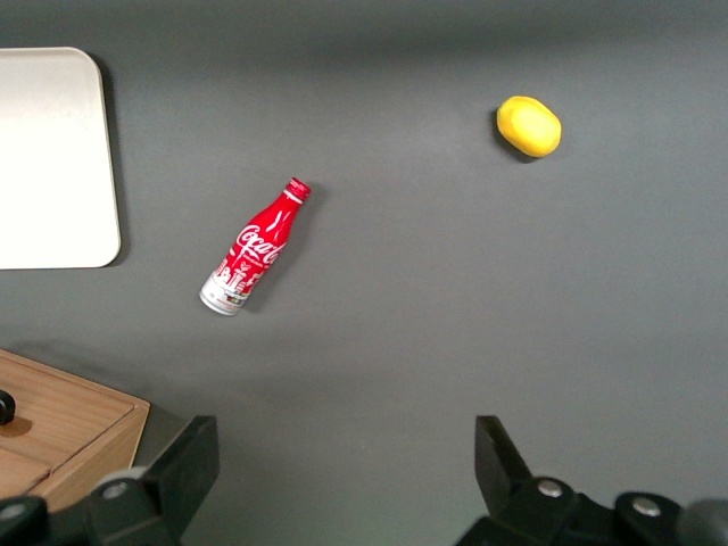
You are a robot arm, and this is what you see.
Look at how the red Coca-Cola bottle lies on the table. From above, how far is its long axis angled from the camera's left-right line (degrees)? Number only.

53

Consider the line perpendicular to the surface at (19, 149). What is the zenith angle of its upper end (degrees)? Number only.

0

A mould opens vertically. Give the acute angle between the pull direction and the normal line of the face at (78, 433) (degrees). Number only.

90

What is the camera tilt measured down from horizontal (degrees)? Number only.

80

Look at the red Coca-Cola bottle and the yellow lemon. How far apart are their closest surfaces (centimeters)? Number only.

23

